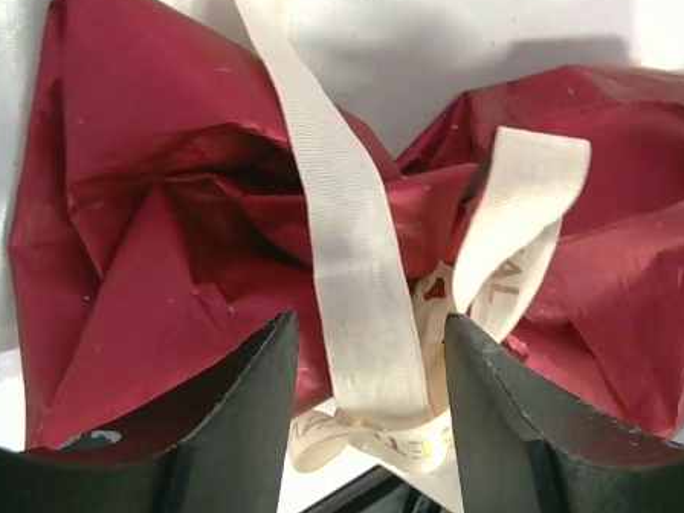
What's the camera depth reading for the point at <164, 342>?
0.161 m
depth of the point at <124, 165>
0.151 m
Is the point at <677, 397> more than 0.1 m from where the picture was taken?
Yes
